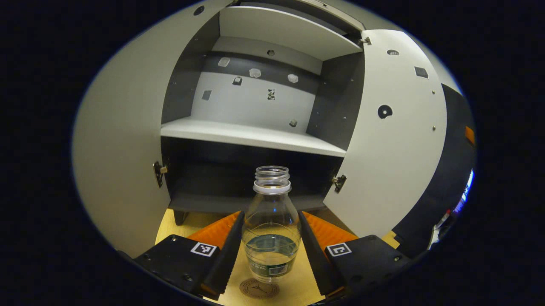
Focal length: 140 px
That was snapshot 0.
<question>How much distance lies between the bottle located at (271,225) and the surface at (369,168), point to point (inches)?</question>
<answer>10.3 inches</answer>
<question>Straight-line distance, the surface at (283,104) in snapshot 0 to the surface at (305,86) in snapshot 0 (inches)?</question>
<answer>5.2 inches</answer>
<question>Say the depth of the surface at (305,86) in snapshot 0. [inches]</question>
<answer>18.6 inches</answer>
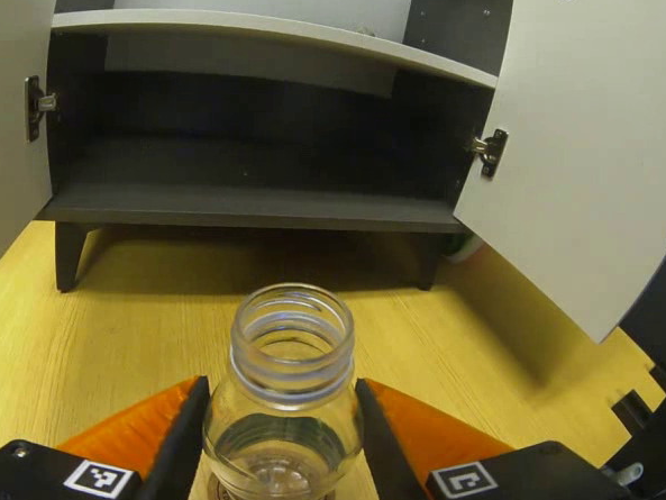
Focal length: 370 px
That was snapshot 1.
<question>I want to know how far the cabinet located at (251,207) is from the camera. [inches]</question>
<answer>12.2 inches</answer>
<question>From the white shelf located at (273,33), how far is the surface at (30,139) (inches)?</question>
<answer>8.3 inches</answer>
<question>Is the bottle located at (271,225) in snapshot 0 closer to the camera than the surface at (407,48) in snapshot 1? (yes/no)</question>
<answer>yes</answer>
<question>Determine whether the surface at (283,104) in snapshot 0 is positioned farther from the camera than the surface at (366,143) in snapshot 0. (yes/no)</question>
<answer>yes</answer>
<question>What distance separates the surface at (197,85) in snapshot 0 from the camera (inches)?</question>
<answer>14.9 inches</answer>
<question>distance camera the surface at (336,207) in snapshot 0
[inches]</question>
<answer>12.2 inches</answer>
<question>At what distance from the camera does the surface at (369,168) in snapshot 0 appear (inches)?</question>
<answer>9.7 inches</answer>
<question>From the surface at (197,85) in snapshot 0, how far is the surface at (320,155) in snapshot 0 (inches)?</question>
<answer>20.3 inches</answer>
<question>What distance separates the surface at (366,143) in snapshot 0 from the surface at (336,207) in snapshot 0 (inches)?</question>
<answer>7.9 inches</answer>
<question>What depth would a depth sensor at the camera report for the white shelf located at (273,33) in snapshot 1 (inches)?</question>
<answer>9.1 inches</answer>
